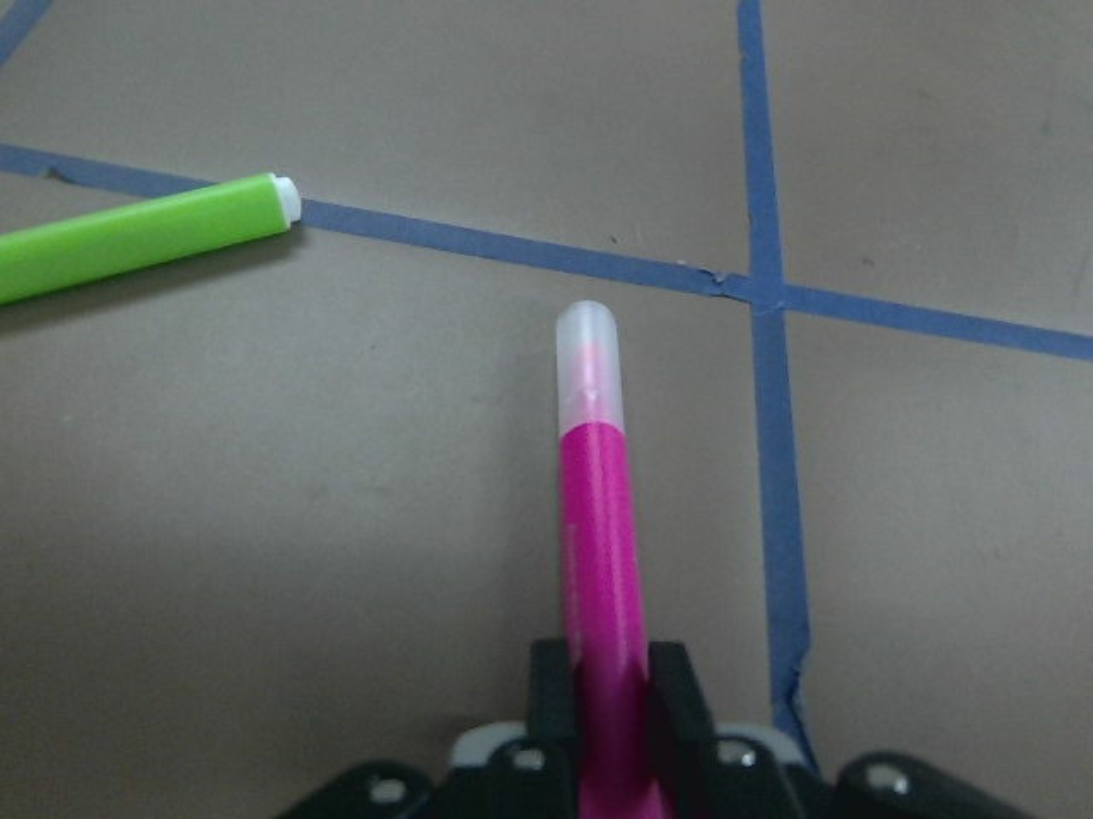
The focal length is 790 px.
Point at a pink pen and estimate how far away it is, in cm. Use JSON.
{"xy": [605, 630], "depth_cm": 15.1}
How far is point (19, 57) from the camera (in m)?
0.242
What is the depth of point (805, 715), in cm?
16.9
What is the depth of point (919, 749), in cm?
16.9
